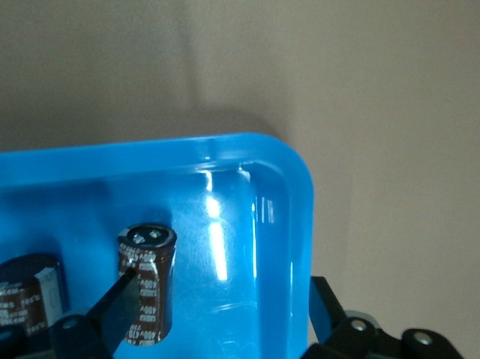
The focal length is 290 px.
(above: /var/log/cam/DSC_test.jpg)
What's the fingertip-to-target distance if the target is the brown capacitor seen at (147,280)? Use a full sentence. Measured from the fingertips, the brown capacitor seen at (147,280) is 44 mm away.
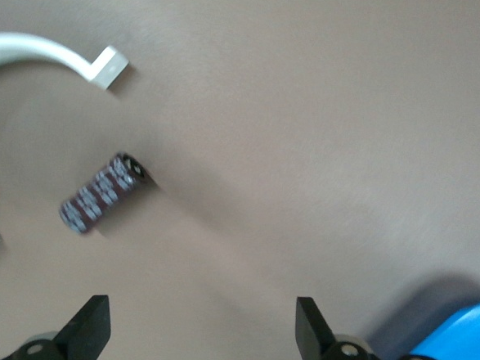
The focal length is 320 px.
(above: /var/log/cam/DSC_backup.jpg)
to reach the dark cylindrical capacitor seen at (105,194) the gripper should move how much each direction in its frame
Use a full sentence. Using the gripper's own axes, the move from the fingertips to the dark cylindrical capacitor seen at (105,194) is 70 mm to the left, 57 mm up and 57 mm forward.
